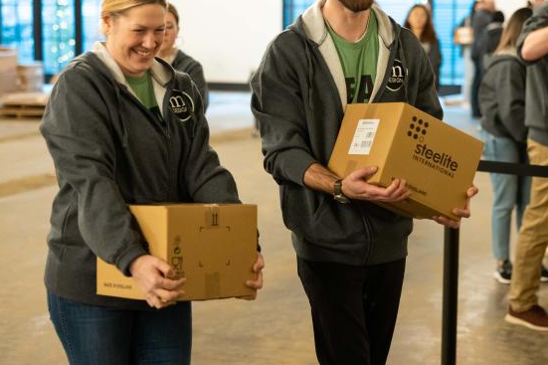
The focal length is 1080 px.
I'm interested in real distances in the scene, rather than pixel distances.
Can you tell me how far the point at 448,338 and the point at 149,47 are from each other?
188 cm

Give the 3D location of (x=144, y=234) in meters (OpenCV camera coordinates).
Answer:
(-0.26, 0.10, 2.20)

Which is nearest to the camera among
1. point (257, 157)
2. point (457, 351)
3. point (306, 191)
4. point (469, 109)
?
point (306, 191)

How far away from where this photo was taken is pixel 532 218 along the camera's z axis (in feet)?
14.8

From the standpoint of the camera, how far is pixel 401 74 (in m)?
2.64

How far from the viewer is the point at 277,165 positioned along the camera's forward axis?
2573mm

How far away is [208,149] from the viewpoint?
246cm

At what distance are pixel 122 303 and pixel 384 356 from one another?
0.77 meters

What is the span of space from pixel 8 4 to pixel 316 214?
1775cm

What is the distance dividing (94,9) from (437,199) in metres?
16.7

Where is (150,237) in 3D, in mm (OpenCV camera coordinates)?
(-248, 110, 2191)

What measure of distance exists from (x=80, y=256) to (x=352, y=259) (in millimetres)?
654

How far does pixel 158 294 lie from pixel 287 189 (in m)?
0.61

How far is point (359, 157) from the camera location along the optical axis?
2.44 m

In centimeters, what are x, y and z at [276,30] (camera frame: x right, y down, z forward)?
(5, -239, 1690)

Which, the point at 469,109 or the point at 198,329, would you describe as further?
the point at 469,109

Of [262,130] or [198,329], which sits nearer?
[262,130]

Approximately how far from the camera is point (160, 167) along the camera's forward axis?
2324 mm

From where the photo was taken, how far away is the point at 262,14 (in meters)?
17.2

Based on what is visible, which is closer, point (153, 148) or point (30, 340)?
point (153, 148)

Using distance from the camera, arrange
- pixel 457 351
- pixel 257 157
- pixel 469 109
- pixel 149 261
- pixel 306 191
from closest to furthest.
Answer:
pixel 149 261, pixel 306 191, pixel 457 351, pixel 257 157, pixel 469 109

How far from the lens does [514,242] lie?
645 centimetres

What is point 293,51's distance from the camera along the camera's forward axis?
101 inches
